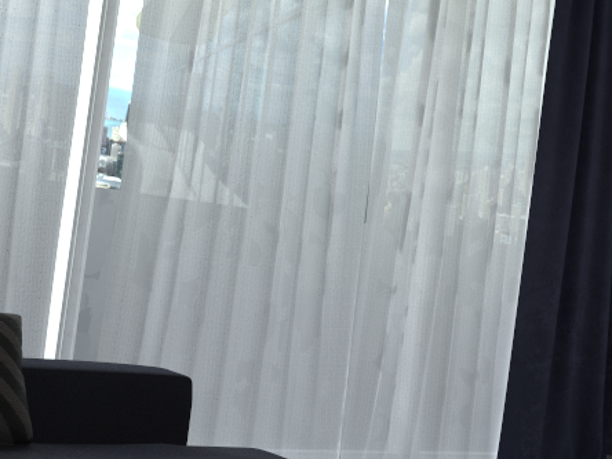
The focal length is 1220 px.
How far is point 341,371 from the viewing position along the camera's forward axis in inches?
190

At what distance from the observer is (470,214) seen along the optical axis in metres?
5.25

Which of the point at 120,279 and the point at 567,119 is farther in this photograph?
the point at 567,119

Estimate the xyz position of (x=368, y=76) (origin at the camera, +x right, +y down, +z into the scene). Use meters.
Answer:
(0.25, -0.60, 4.82)

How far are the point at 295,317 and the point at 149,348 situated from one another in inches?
25.7

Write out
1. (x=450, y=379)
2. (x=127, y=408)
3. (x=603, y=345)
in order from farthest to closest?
1. (x=603, y=345)
2. (x=450, y=379)
3. (x=127, y=408)

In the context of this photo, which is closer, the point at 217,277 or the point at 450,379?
the point at 217,277

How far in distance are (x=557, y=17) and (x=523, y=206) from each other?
85 centimetres

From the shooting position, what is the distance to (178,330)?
14.3 ft

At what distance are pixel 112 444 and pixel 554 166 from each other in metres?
2.74

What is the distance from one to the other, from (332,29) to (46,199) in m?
1.36

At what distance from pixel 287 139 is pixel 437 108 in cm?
86

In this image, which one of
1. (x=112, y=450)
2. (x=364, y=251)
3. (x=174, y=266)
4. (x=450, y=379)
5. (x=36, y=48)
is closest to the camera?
(x=112, y=450)

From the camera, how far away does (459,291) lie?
5.24 metres

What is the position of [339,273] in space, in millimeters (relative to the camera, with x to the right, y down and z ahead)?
(127, 167, 4792)

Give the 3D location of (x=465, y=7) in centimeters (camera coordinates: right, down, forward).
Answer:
(66, -92, 509)

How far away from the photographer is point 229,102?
438cm

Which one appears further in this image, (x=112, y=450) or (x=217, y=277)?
(x=217, y=277)

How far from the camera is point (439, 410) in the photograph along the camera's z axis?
5.13 meters

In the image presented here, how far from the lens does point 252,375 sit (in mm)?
4531

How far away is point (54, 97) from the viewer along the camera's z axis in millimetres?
4040

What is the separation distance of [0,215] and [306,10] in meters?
1.47

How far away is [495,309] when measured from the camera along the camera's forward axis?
17.5 feet
